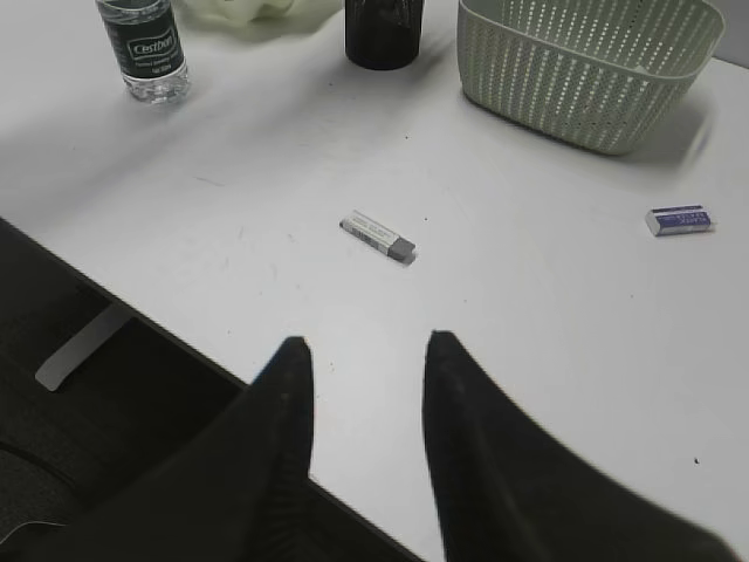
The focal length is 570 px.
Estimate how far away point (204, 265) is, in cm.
42.1
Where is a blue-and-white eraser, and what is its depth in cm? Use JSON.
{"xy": [678, 220], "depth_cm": 44.5}
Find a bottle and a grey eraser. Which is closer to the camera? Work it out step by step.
Bottle: at (142, 46), depth: about 49.1 cm
Grey eraser: at (377, 235), depth: about 42.9 cm
Compare the depths: 42.9 < 49.1
Answer: grey eraser
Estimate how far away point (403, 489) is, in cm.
32.6
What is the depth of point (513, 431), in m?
0.082
